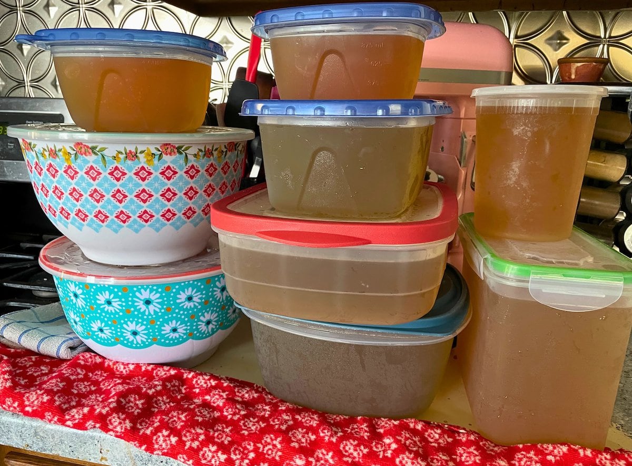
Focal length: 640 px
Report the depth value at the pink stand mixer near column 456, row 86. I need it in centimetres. 69.5 centimetres
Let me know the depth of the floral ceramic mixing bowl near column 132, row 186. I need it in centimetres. 60.7 centimetres
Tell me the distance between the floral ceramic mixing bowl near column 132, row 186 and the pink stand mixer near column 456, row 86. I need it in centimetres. 35.6 centimetres
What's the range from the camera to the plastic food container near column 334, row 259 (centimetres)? 53.7 centimetres
